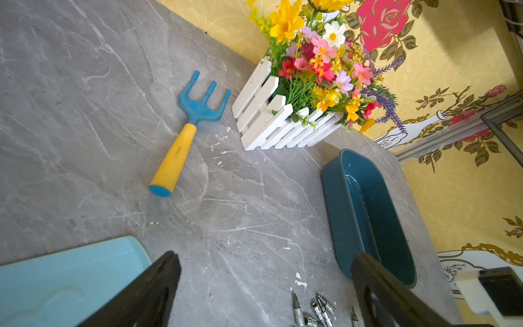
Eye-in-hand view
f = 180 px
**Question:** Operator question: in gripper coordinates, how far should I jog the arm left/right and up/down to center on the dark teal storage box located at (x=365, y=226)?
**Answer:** right: 9.4 inches, down: 9.2 inches

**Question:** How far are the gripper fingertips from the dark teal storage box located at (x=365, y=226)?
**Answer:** 16.4 inches

